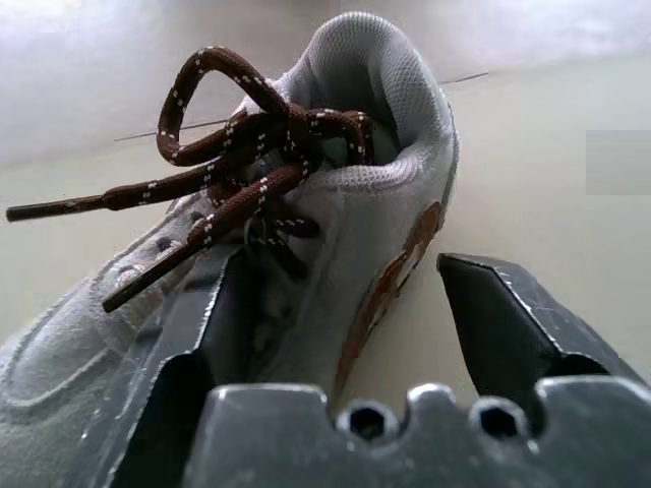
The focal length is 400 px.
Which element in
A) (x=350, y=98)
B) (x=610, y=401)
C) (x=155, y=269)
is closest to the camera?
(x=610, y=401)

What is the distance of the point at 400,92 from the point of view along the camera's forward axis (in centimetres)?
9.5

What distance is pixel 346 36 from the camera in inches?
3.84

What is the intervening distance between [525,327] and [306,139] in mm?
55

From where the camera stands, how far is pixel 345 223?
0.269 feet

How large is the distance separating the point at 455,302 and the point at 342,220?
0.116 feet

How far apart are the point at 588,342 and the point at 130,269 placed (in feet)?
0.30

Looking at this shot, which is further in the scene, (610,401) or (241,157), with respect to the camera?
(241,157)

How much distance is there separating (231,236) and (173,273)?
0.01m

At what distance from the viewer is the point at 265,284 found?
9.3cm

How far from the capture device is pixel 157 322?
0.07 meters

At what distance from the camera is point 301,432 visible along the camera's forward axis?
53 millimetres

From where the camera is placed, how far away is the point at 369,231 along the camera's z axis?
85 mm

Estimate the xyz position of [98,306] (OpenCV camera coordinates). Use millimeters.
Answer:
(-48, 14, 86)

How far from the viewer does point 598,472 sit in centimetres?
4.8

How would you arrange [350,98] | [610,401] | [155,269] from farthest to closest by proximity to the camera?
[350,98], [155,269], [610,401]

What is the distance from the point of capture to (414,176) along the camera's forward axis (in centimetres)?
8.6

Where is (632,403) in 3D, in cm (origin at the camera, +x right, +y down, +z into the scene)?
(4.3, 2.2, 5.5)

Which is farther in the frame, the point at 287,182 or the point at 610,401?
the point at 287,182

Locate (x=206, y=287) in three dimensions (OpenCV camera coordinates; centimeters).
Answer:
(-2.0, 0.8, 7.3)

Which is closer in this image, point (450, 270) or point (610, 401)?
point (610, 401)

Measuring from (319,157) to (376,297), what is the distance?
0.04 m
